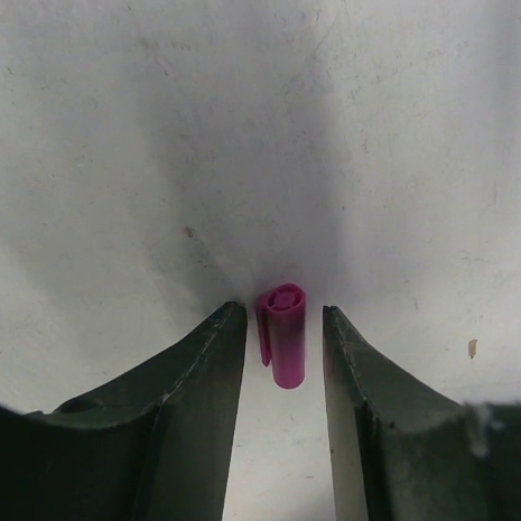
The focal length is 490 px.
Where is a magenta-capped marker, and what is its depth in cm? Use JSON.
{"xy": [280, 305], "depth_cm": 14.2}
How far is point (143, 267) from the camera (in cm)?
13.2
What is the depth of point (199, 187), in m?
0.120
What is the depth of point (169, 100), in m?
0.105
